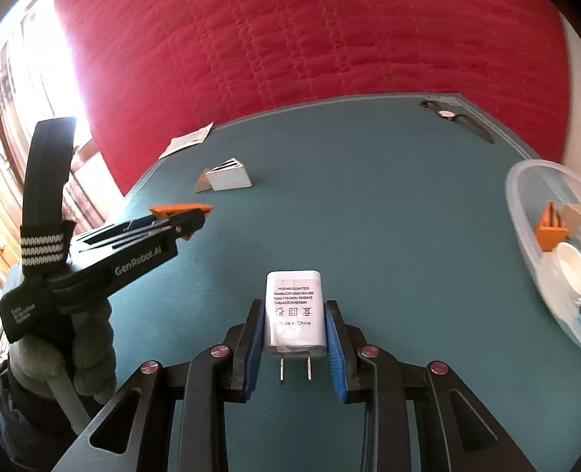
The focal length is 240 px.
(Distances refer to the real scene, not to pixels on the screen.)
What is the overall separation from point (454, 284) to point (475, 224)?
6.8 cm

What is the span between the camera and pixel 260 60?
444mm

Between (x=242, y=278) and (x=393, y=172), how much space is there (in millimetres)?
186

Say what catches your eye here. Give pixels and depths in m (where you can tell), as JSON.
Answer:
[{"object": "white power adapter", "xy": [294, 313], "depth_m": 0.107}, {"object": "wristwatch", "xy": [455, 118], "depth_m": 0.286}, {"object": "clear plastic container", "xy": [522, 200]}]

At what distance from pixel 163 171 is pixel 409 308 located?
1.650ft

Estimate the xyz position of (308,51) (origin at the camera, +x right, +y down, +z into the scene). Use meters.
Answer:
(0.038, -0.421, 0.416)

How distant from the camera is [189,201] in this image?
307mm

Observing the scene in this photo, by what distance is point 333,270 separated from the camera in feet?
0.551

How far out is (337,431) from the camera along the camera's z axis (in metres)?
0.092

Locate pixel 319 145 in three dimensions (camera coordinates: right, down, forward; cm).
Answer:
(4.1, -12.8, 31.5)

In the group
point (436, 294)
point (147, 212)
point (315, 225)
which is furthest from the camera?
point (147, 212)

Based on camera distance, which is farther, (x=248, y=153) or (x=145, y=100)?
(x=145, y=100)

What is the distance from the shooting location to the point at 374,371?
0.205 feet

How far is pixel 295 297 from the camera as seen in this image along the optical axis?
0.113 metres

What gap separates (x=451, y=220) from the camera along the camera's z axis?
0.547ft

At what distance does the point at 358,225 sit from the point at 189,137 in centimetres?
53.0

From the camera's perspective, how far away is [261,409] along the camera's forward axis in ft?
0.365

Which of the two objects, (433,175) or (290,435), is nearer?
(290,435)
